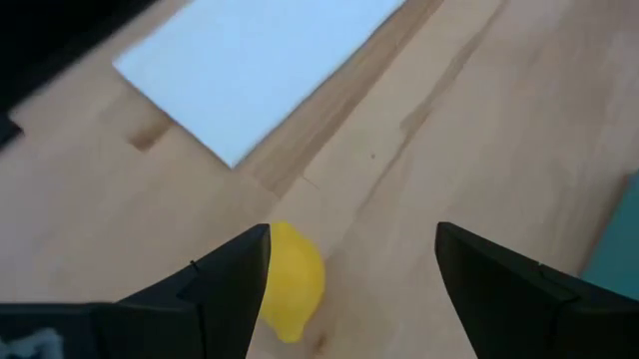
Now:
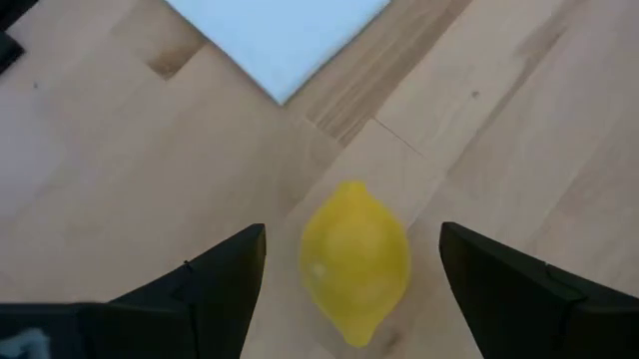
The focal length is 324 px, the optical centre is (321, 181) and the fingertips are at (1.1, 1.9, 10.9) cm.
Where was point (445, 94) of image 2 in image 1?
[352, 157]
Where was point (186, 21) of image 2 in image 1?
[158, 108]
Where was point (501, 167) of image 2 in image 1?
[393, 209]
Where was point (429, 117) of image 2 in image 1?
[342, 174]
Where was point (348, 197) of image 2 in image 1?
[278, 234]
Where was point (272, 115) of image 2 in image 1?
[224, 176]
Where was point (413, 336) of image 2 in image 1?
[337, 339]
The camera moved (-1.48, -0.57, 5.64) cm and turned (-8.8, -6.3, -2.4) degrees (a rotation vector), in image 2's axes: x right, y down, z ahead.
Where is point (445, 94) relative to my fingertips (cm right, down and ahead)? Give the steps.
Same point in image 1: (352, 157)
Lens distortion: small
Without the rotation = (352, 157) rotated by (8.8, 6.3, 2.4) degrees = (392, 107)
Parallax in x = 392 - 445 = -53 px
Pixels from centre = 392 - 321 = 71 px
Depth = (focal length · move right - pixels from centre · move ahead) / parallax = (324 · (-1.48) - 71 · 5.64) / (-53) = (-479.52 - 400.44) / (-53) = -879.96 / (-53) = 16.6 cm
Right of the camera = (x - centre x) · depth / focal length = (445 - 321) · 16.6 / 324 = 6.4 cm
Down from the camera = (y - centre y) · depth / focal length = (94 - 181) · 16.6 / 324 = -4.5 cm
From the fingertips = (right, down, depth) - fingertips = (6.4, -4.5, 16.6) - (1.1, 1.9, 10.9) = (5.3, -6.4, 5.7) cm
Between the fingers? no
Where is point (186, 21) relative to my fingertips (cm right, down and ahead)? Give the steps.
Same point in image 1: (158, 108)
Lens distortion: small
Without the rotation = (158, 108) rotated by (8.8, 6.3, 2.4) degrees = (198, 52)
Parallax in y = 52 - 21 = 31 px
Pixels from centre = 52 - 181 = -129 px
Depth = (focal length · move down - pixels from centre · move ahead) / parallax = (324 · (-0.57) - (-129) · 5.64) / 31 = (-184.68 - (-727.56)) / 31 = 542.88 / 31 = 17.5 cm
Right of the camera ≈ -7.4 cm
Down from the camera ≈ -8.8 cm
From the fingertips = (right, down, depth) - fingertips = (-7.4, -8.8, 17.5) - (1.1, 1.9, 10.9) = (-8.5, -10.7, 6.6) cm
Between the fingers? no
